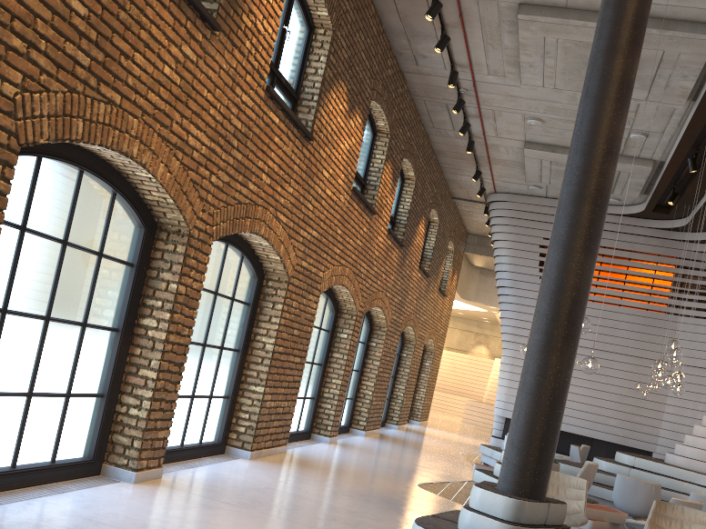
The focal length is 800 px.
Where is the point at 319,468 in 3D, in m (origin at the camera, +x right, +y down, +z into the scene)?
(-0.42, 2.60, 10.01)

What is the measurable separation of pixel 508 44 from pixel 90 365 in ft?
24.8

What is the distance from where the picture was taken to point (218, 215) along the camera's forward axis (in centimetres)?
747

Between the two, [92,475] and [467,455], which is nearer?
[92,475]

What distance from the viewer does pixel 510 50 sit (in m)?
11.5

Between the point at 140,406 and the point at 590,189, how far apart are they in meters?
4.10

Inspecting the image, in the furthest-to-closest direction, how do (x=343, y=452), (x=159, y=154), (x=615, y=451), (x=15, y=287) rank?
(x=615, y=451) → (x=343, y=452) → (x=159, y=154) → (x=15, y=287)

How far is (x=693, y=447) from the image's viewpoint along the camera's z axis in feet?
42.1

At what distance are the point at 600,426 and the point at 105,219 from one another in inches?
558

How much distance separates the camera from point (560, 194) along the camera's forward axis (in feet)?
20.6

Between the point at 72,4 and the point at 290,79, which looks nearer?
the point at 72,4

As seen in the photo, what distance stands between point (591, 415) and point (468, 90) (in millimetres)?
8444

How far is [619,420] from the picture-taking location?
691 inches

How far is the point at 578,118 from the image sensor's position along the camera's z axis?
6.34 m

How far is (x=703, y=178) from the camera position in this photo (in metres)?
14.5

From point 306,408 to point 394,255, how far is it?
12.8 ft

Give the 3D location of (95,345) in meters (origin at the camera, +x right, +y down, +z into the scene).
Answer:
(-2.10, 0.67, 6.51)

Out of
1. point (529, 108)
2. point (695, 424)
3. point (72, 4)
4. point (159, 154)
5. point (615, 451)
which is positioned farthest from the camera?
point (615, 451)

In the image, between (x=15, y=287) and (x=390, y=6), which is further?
(x=390, y=6)

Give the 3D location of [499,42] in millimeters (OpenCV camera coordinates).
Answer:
(2017, -3032, 11360)

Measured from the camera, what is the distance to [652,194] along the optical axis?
16.1 m

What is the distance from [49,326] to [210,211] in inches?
76.4

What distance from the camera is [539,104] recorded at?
13.3 meters
